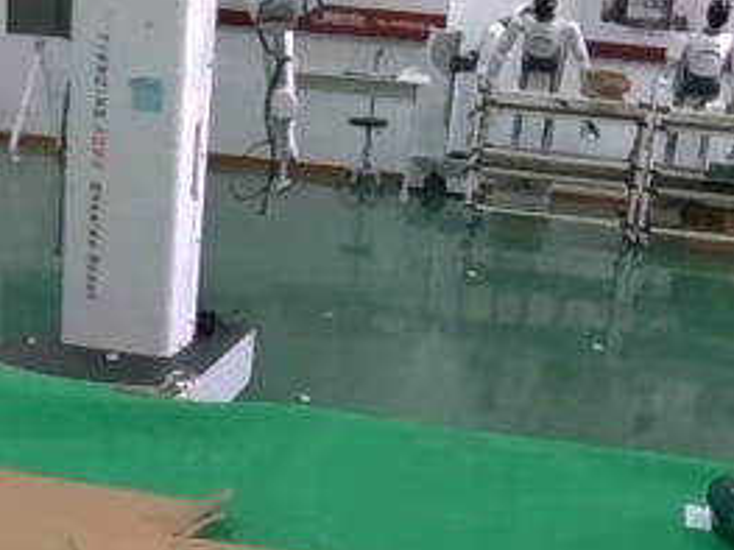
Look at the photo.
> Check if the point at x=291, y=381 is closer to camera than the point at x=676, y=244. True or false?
True.
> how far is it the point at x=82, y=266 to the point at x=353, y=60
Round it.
About 14 ft.
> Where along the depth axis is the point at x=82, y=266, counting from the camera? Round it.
About 8 ft.
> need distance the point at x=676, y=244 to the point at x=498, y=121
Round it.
About 4 ft.
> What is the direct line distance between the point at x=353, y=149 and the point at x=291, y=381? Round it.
About 11 ft.
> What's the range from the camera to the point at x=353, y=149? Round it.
About 22 ft.
